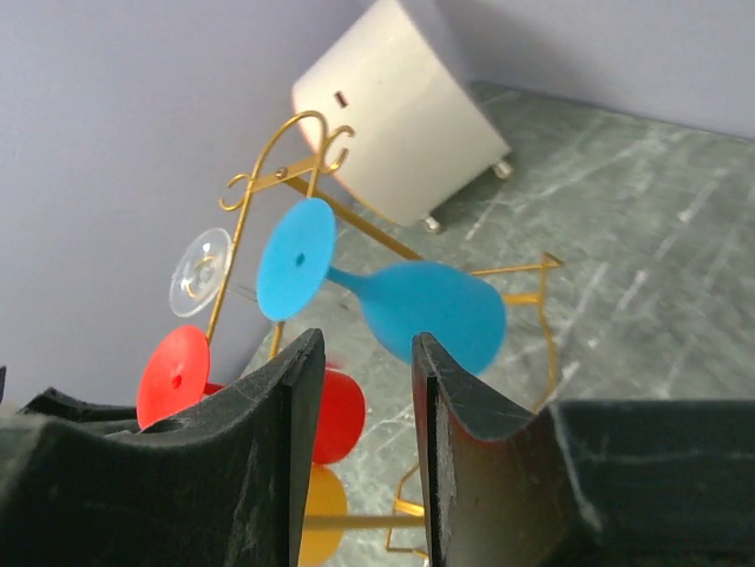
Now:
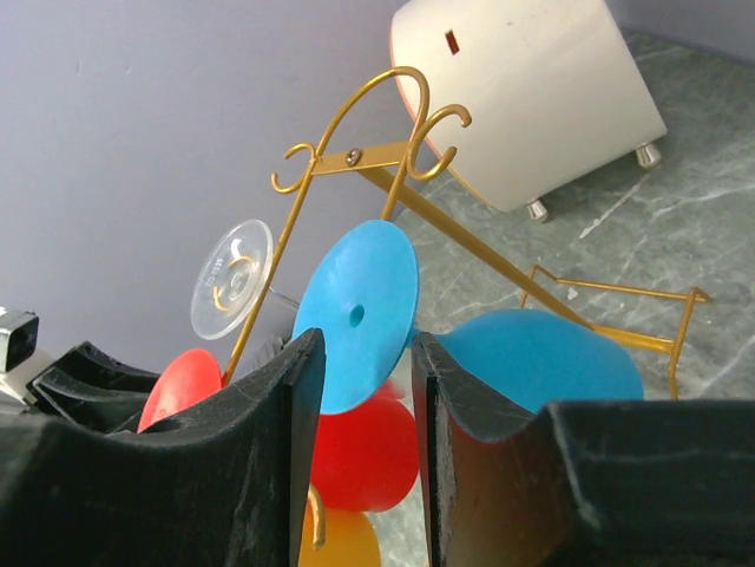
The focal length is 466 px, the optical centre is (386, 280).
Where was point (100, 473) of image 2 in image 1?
on the gripper
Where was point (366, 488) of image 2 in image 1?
[324, 433]
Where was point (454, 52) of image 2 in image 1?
[343, 106]
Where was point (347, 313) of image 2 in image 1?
[292, 259]
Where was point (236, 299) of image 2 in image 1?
[205, 287]
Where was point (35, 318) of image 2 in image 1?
[3, 367]
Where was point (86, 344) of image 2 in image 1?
[51, 389]
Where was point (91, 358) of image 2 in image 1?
[58, 400]
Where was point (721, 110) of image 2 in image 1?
[546, 131]
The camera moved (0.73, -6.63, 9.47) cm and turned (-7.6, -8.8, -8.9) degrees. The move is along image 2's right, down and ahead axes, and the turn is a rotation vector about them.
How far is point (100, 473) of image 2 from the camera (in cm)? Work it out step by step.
Same point in image 1: it moves with the camera, so can't triangulate
Estimated depth ≈ 4.2 cm
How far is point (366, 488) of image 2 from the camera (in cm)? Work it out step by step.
Same point in image 1: (324, 433)
Lens distortion: small
Corrected for the turn = (324, 433) rotated by (7.6, 8.8, 8.9) degrees = (379, 360)
Shift in y = 360 - 488 = -128 px
Pixels from centre = 360 - 280 = 80 px
Depth = (focal length * move down - pixels from centre * move ahead) / shift = (466 * (-6.63) - 80 * 9.47) / (-128) = (-3089.58 - 757.6) / (-128) = -3847.18 / (-128) = 30.1 cm
